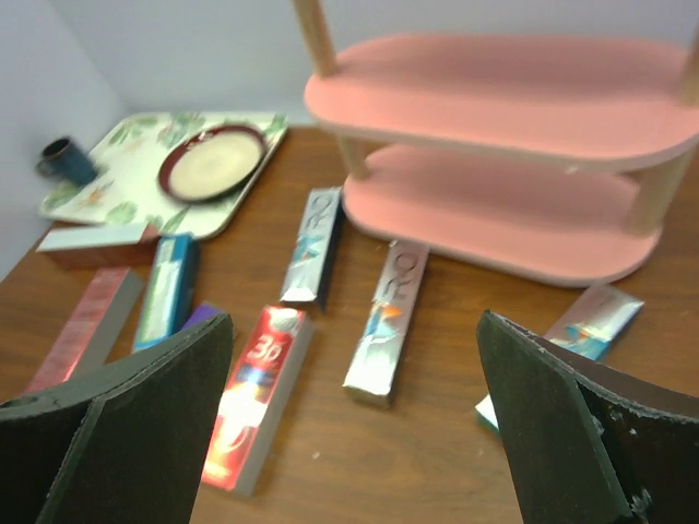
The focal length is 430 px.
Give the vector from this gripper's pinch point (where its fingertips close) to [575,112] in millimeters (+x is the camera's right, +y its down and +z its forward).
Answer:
(188, -152, 217)

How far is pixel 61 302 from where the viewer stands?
0.67m

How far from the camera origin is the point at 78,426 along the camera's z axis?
69 millimetres

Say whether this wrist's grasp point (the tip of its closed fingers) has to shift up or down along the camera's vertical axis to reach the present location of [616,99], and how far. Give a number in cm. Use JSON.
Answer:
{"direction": "up", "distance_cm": 16.3}

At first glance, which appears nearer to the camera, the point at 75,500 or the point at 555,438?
the point at 75,500

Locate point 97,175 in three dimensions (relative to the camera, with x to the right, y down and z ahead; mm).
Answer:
(-527, -189, 859)

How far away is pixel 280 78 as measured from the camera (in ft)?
2.54

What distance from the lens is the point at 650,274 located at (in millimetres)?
470

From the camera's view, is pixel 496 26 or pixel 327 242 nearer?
pixel 327 242

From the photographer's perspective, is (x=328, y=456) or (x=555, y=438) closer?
(x=555, y=438)

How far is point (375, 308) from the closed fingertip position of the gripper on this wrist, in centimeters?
33.5

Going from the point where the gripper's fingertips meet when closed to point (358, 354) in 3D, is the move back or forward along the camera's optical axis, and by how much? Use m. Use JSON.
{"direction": "forward", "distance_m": 0.302}

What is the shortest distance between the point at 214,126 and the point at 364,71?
0.44 m

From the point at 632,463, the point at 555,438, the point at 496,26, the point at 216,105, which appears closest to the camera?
the point at 632,463

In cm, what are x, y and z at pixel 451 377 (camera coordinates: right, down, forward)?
(9.9, 11.5, 45.6)

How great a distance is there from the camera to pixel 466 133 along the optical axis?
1.256ft

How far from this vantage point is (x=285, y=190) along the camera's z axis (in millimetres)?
701

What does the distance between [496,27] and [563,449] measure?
65.7cm

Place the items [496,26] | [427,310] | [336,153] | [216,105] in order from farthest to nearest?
[216,105] → [336,153] → [496,26] → [427,310]

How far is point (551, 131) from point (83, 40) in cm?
93.1

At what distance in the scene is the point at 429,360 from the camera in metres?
0.47

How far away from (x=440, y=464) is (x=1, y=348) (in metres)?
0.66

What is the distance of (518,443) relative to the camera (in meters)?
0.11

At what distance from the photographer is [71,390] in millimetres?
81

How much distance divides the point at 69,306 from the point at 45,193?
316 millimetres

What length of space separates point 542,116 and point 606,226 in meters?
0.19

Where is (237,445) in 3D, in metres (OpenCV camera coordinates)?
(-0.120, 0.176, 0.425)
